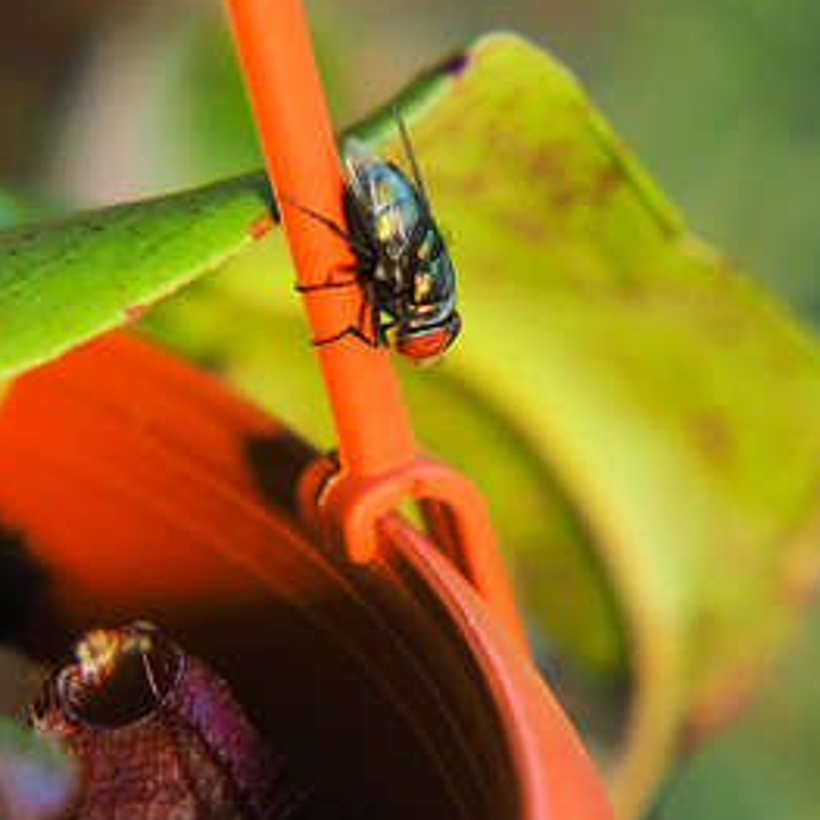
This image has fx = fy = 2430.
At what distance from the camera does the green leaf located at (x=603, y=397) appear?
11.0 cm.

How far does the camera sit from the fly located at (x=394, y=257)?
9.5 cm.

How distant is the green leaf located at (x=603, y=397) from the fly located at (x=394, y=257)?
1.9 cm.

